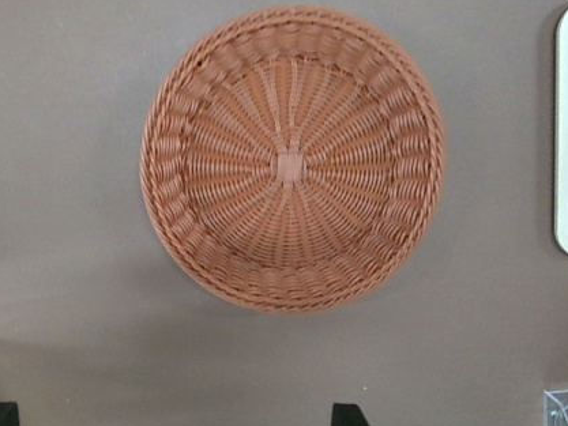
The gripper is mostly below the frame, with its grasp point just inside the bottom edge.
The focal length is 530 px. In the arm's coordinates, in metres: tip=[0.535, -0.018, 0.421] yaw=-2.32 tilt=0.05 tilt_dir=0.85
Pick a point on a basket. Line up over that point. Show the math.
Basket: at (292, 157)
Where the gripper would land: (224, 228)
Error right in the picture ≈ 0.071 m
Error up in the picture ≈ 0.074 m
Picture right, in the arm's axes = (cos(yaw), sin(yaw)) = (cos(-2.32), sin(-2.32)) = (-0.681, -0.732)
Picture up, in the arm's axes = (-sin(yaw), cos(yaw)) = (0.732, -0.681)
Move = error right × picture right + error up × picture up = 0.071 × (-0.681, -0.732) + 0.074 × (0.732, -0.681) = (0.006, -0.102) m
New position = tip + move = (0.535, -0.018) + (0.006, -0.102) = (0.541, -0.120) m
Distance to move = √(0.006² + (-0.102)²) = 0.102 m
Lined up before moving (within 0.02 m)? 0.102 ≥ 0.02, so no
